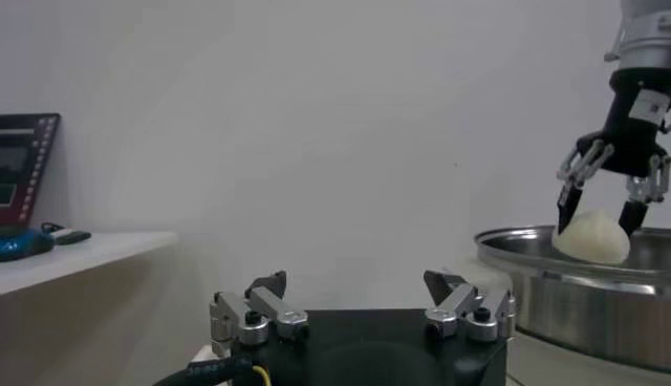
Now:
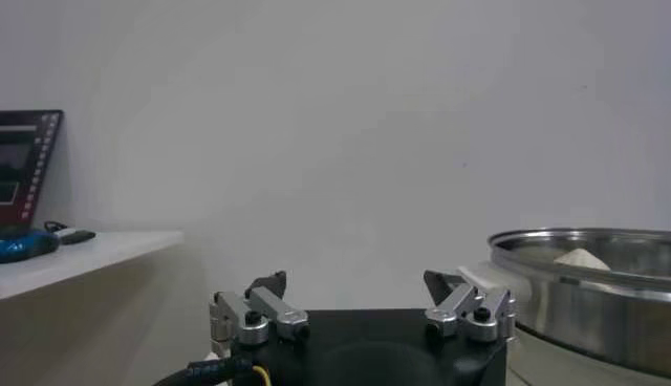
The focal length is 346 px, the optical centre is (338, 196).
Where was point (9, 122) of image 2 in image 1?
[8, 124]
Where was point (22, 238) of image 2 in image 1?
[17, 238]
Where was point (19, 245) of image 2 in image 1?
[14, 245]
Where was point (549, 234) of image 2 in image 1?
[534, 231]
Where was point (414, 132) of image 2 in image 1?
[407, 132]
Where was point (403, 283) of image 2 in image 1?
[400, 283]
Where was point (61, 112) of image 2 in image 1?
[58, 116]
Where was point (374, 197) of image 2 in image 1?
[368, 197]
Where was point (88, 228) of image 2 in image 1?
[84, 228]
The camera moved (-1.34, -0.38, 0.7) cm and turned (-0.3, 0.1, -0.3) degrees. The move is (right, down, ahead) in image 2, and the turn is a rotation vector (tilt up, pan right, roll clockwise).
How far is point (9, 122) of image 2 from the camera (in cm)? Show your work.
Same point in image 1: (8, 124)
Lens distortion: small
Without the rotation = (8, 124) rotated by (0.3, -0.1, 0.3) degrees = (7, 120)
Parallax in x = 7 - 9 = -2 px, too small to triangulate
Depth ≈ 64.2 cm
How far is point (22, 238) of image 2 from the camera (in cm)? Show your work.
Same point in image 1: (17, 238)
Lens distortion: small
Without the rotation = (17, 238) rotated by (0.3, -0.1, 0.3) degrees = (16, 235)
Parallax in x = 16 - 22 = -6 px, too small to triangulate
Depth ≈ 39.7 cm
